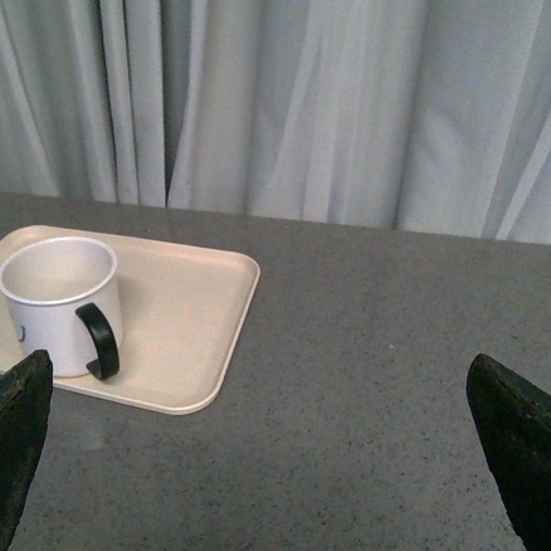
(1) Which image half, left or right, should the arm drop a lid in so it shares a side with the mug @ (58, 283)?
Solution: left
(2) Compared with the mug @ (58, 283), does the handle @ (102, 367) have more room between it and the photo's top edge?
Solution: yes
